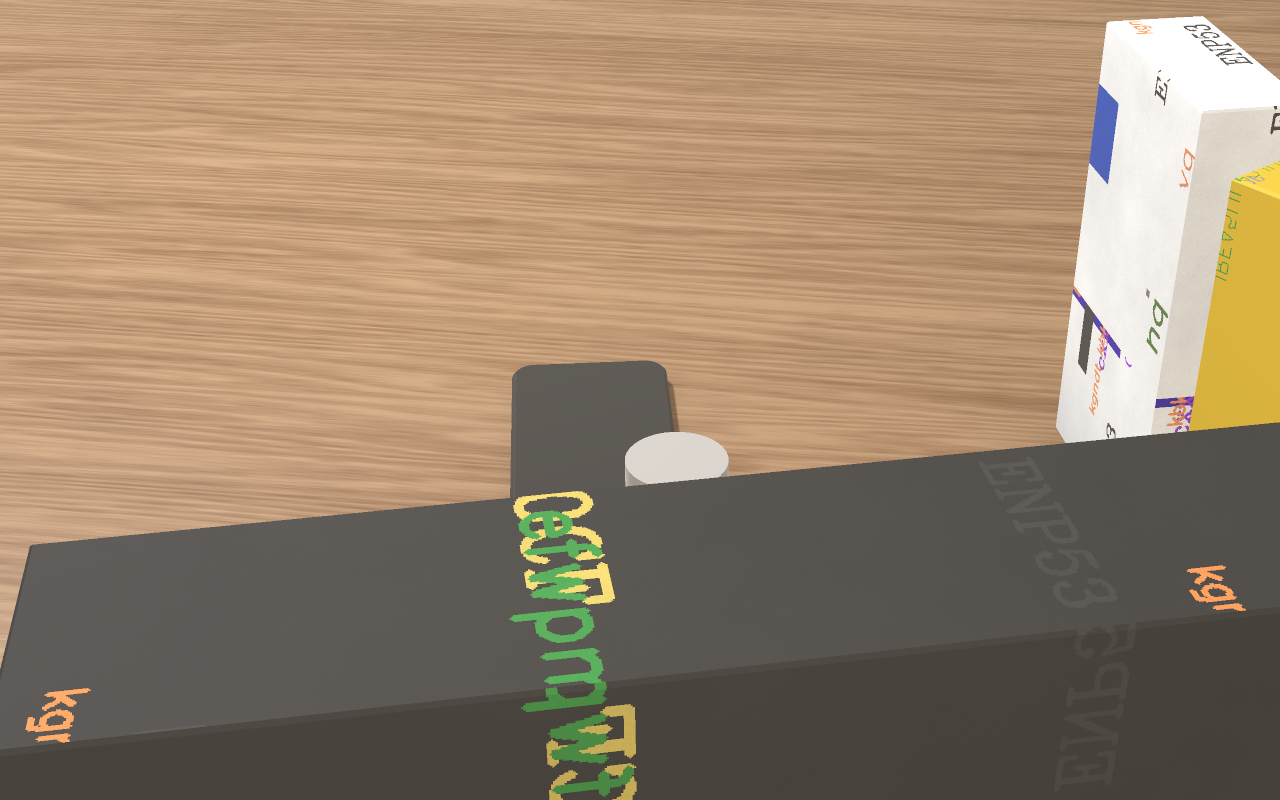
**Checking: how far is the box at (1157,220) from my camera right now, in m? Roughly is fine. Just the number.**
0.63

**What's the distance to the spot at pixel (1273,88) from the camera position, in m? Roughly is fine. Just the number.**
0.60

**If I'm looking through this camera, how far away is the spot at pixel (1190,327), in m? Roughly is fine. Just the number.**
0.63

**Which sits closer to the camera, the spot at pixel (84,666) or the spot at pixel (873,170), in this frame?**
spot at pixel (84,666)

**Which is nearer to the camera, would you say: the spot at pixel (694,458) or the spot at pixel (874,774)?**
spot at pixel (874,774)

